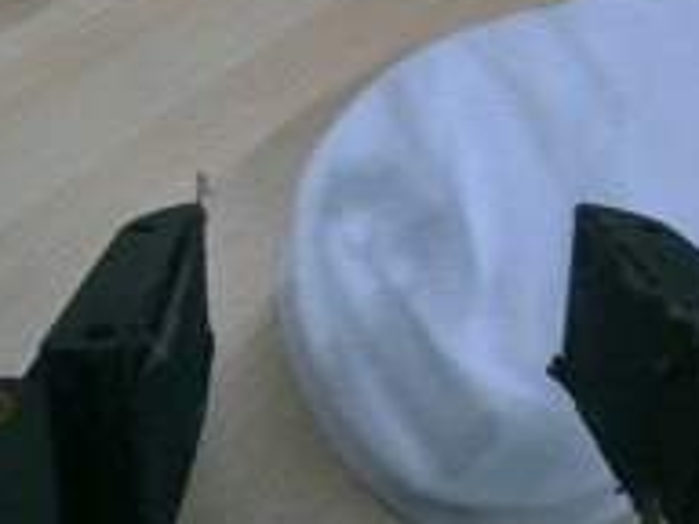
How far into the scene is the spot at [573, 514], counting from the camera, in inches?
It's about 5.2in away.
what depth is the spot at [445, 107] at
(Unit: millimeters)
Estimated at 144mm.
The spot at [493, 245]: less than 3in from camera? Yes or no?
no
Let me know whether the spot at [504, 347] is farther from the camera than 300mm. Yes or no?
no
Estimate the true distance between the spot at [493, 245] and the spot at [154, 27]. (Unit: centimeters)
About 8.5cm apart.
